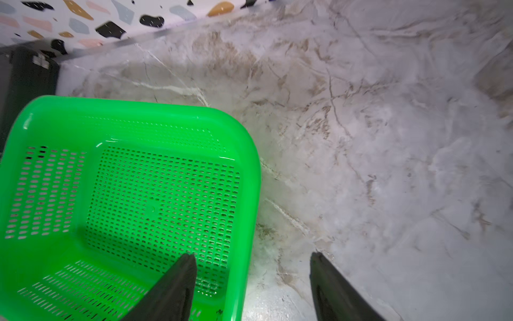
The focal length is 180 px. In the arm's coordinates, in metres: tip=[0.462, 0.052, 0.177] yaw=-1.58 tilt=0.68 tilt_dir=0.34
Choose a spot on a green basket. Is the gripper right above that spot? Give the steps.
Green basket: at (130, 183)
Going straight down, the gripper lands at: (284, 220)
Offset right in the image ≈ -0.258 m
Offset up in the image ≈ 0.047 m
Image right, in the arm's axes = (cos(yaw), sin(yaw)) = (cos(-1.58), sin(-1.58)) = (-0.009, -1.000)
Image up, in the arm's axes = (-sin(yaw), cos(yaw)) = (1.000, -0.009)
Move = offset right × image right + offset up × image up = -0.258 × (-0.009, -1.000) + 0.047 × (1.000, -0.009) = (0.049, 0.258) m
Target = tip + move = (0.462, 0.052) + (0.049, 0.258) = (0.511, 0.310) m
Length of the move = √(0.049² + 0.258²) = 0.263 m
Lined up (within 0.02 m)? 0.263 ≥ 0.02, so no
